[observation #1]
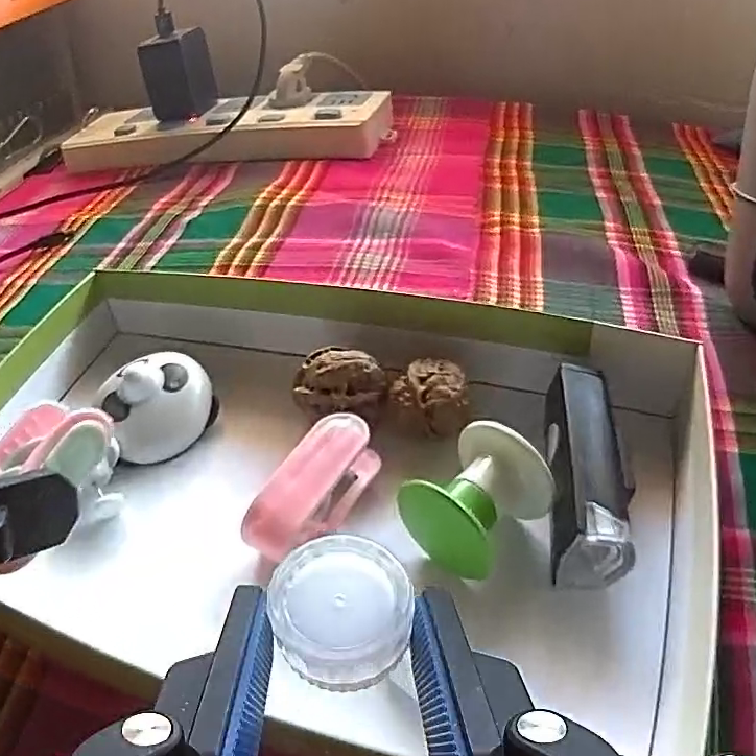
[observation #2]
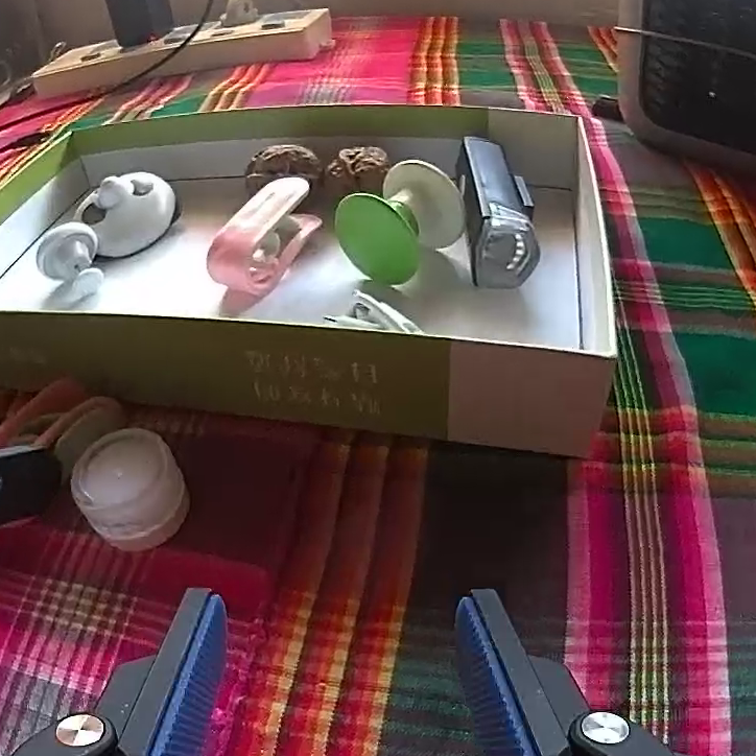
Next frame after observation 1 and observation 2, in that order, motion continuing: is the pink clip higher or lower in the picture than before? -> higher
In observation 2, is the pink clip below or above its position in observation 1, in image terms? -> above
